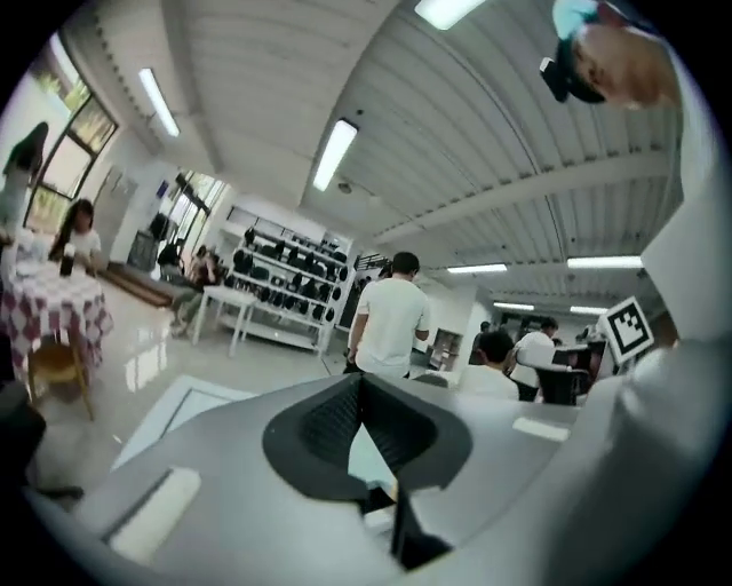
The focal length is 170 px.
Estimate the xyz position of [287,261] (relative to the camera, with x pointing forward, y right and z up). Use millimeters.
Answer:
(2974, -1408, 538)

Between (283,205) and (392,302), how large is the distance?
3.510m

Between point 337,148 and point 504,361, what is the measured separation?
2.404 meters

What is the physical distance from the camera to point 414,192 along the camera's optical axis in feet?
7.710

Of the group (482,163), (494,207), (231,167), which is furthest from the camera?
(231,167)

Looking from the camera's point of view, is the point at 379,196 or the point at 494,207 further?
the point at 379,196

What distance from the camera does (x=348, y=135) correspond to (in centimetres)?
127.6

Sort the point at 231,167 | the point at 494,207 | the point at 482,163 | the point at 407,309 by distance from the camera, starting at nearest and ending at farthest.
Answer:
the point at 407,309 < the point at 482,163 < the point at 494,207 < the point at 231,167

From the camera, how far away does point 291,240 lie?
2951 mm

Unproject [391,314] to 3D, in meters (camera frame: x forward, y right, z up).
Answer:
(1.131, 0.179, -0.155)

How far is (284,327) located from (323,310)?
104.8cm

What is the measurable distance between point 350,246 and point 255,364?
3.127 m

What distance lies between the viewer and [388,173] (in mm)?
2139

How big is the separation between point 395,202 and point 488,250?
2109 mm

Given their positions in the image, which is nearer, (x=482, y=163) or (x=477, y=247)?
(x=482, y=163)

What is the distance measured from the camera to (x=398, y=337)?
1121 mm

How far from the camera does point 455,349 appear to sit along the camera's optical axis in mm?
4584

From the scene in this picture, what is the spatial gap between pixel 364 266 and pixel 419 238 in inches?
75.11

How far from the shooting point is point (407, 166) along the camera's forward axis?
6.251 feet

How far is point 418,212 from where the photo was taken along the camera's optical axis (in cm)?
279.8

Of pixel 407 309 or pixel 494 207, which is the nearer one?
pixel 407 309

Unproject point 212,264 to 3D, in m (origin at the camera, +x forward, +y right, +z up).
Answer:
(2.208, -2.429, 0.414)

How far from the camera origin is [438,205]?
2.416m
